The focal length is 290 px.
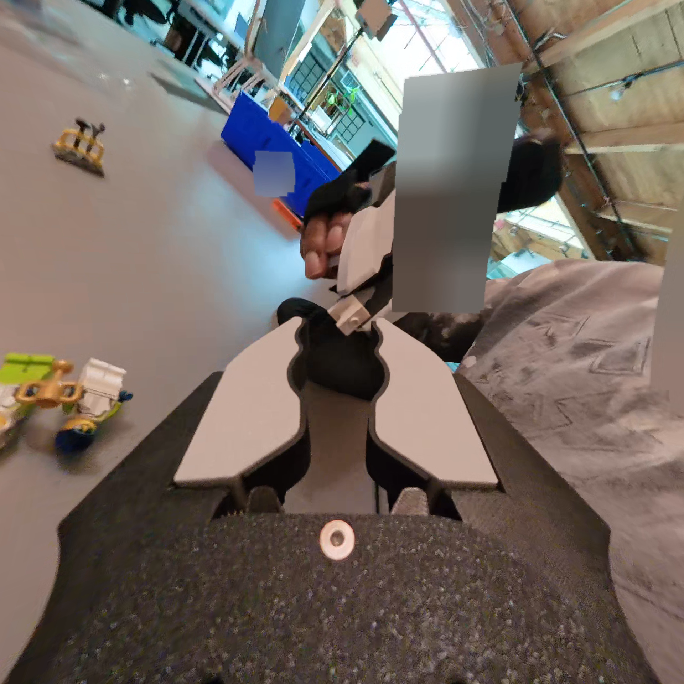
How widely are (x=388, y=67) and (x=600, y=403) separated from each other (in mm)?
6320

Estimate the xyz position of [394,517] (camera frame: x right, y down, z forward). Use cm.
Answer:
(1.0, 3.2, 5.2)

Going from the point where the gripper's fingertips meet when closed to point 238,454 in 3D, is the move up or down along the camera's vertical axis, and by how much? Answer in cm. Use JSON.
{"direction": "down", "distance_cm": 3.5}

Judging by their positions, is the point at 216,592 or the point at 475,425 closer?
the point at 216,592

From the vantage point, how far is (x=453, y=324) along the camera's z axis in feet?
1.354

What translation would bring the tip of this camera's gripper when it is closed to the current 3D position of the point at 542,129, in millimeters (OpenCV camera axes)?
(123, -119, 30)

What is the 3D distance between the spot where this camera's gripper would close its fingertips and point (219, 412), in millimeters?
79

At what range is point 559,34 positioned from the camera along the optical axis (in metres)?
3.305

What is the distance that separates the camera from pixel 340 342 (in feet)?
1.175

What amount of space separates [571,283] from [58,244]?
46.5cm

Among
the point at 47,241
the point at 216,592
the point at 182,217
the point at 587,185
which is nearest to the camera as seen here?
the point at 216,592

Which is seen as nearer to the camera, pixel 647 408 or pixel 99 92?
pixel 647 408

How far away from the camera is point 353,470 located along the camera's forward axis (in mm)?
259

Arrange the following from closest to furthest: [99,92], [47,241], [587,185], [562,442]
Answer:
[47,241], [562,442], [99,92], [587,185]

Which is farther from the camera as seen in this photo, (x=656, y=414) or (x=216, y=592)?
(x=656, y=414)

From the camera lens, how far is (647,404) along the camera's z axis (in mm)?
201

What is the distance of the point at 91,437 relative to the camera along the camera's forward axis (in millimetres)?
123

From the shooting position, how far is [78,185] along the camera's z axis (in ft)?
0.759

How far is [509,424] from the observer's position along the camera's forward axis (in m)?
0.077

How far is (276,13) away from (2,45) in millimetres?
845

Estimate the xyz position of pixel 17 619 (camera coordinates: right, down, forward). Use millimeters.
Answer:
(-106, 90, 94)

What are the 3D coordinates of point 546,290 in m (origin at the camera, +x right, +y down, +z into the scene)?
(0.240, -0.061, 0.337)

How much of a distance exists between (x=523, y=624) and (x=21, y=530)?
0.524 ft

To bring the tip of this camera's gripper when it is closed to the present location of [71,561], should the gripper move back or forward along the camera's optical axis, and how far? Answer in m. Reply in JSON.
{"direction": "back", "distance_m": 0.095}

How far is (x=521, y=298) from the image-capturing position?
347 millimetres

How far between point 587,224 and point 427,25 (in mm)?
3862

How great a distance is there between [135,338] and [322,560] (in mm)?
193
